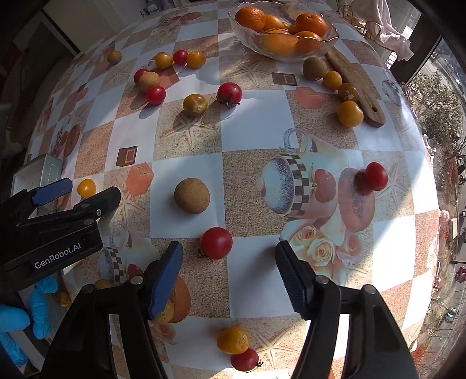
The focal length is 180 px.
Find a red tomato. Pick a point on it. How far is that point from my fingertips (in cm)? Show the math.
Where the fingertips would meet: pixel (229, 248), depth: about 12.9 cm
Red tomato: pixel (216, 243), depth: about 11.2 cm
Ahead = object depth - fingertip depth = 11.2 - 12.9 = -1.7 cm
Right of the fingertips: about -0.9 cm
Down from the fingertips: about -0.8 cm
Straight-line distance = sqrt(ahead^2 + right^2 + down^2) = sqrt((-1.7)^2 + (-0.9)^2 + (-0.8)^2) = 2.1 cm
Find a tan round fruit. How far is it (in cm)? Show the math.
Position in the image: (192, 195)
Edge pixels: (179, 182), (205, 209)
Size in the image = sqrt((205 - 179)^2 + (209 - 182)^2) = 37 px
Real size: about 2.6 cm
Depth = focal length * real size / size in the image = 180 * 2.6 / 37 = 12.6 cm
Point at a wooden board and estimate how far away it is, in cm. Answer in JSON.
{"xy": [356, 87], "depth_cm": 12.7}
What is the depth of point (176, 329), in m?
0.121
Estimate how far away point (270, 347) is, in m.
0.109
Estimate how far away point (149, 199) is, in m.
0.142
